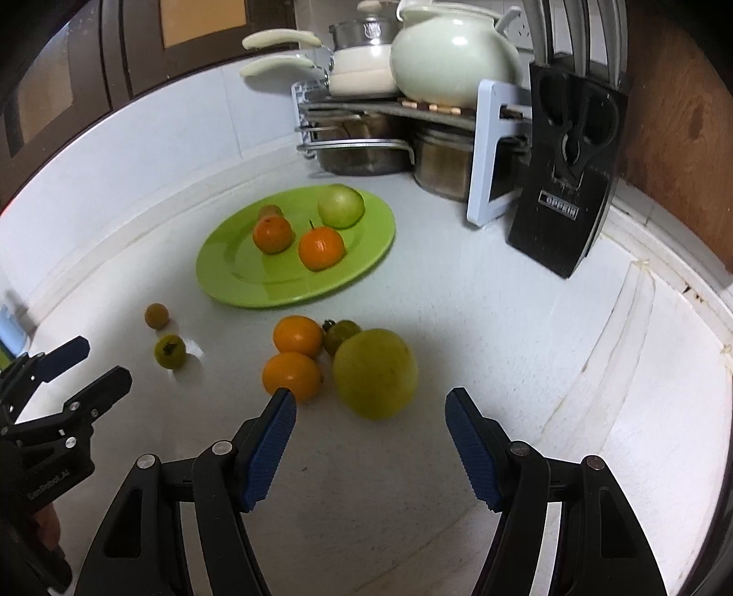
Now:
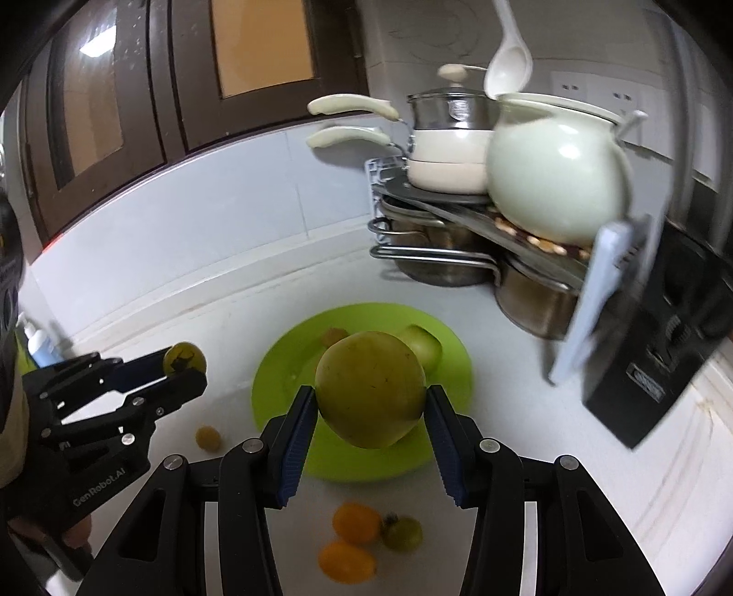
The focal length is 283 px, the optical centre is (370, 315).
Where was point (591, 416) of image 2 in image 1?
[518, 253]
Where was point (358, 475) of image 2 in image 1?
[295, 298]
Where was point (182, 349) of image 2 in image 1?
moved
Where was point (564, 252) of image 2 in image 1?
[460, 112]
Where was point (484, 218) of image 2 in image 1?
[393, 103]
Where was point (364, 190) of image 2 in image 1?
[292, 111]
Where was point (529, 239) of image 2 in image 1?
[430, 106]
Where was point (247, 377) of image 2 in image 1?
[192, 266]
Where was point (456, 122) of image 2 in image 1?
[370, 40]
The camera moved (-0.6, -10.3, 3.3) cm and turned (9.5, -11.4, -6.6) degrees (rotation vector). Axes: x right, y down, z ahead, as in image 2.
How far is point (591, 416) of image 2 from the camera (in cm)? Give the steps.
Same point in image 1: (518, 253)
Lens distortion: too large to triangulate
Estimated depth ≈ 20.3 cm
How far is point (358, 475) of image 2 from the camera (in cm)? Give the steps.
Same point in image 1: (295, 298)
Lens distortion: too large to triangulate
Estimated depth ≈ 19.1 cm
